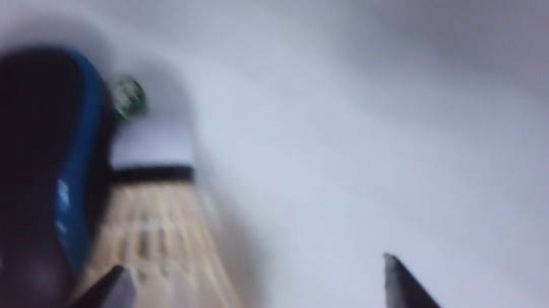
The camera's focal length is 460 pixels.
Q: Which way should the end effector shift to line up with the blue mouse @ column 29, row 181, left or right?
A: left
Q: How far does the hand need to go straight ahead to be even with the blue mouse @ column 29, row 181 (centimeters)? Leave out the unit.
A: 4.5
